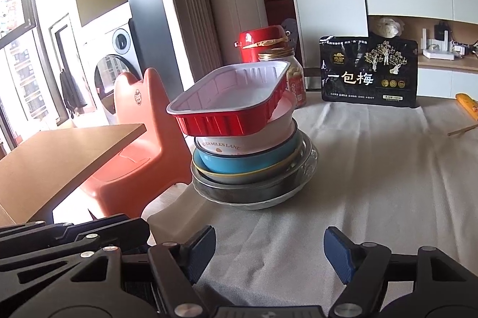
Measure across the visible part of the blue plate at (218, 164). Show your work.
True span ~ 12.1 cm
Opposite edges: (204, 164), (297, 145)
Span in the image = sqrt((297 - 204)**2 + (164 - 145)**2) = 95 px
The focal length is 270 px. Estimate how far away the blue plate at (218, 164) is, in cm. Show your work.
Depth = focal length * true span / span in the image = 270 * 12.1 / 95 = 34.4 cm
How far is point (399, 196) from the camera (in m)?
0.345
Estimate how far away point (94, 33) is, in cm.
155.3
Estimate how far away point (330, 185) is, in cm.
39.3
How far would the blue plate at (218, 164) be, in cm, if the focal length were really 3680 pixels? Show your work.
Depth = focal length * true span / span in the image = 3680 * 12.1 / 95 = 468.7 cm
